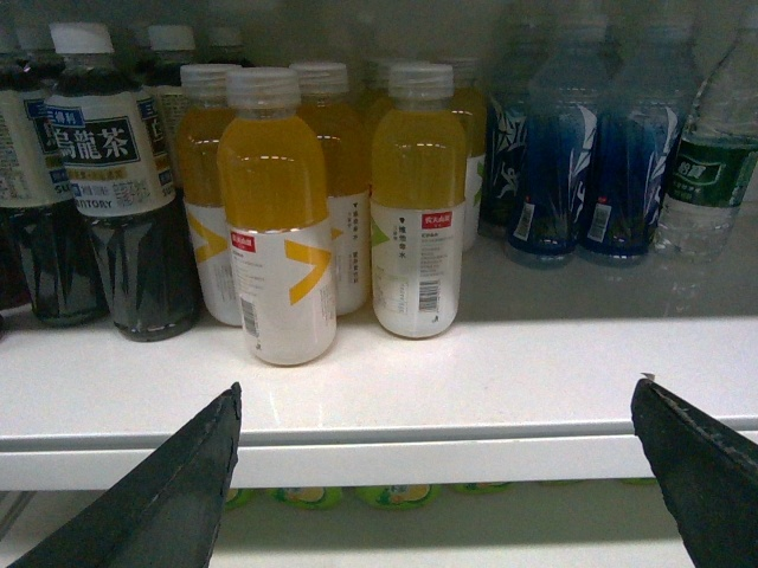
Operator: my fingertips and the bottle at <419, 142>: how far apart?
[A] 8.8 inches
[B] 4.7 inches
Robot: A
